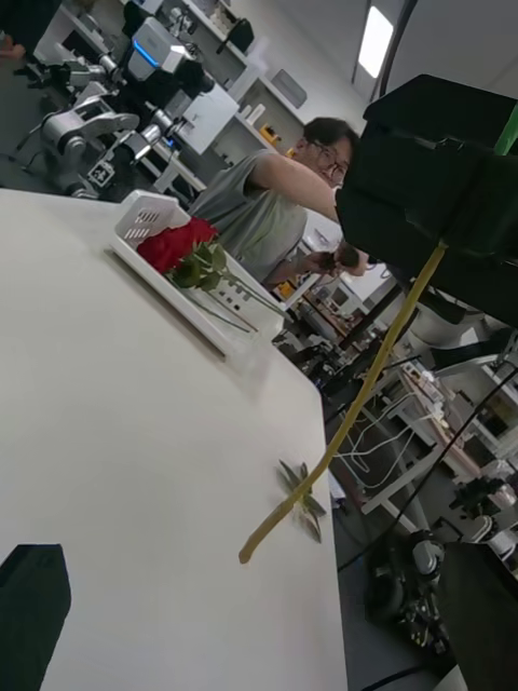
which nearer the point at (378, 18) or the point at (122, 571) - The point at (122, 571).
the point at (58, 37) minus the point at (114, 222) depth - 4.6 meters.
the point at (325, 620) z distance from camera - 0.5 meters.
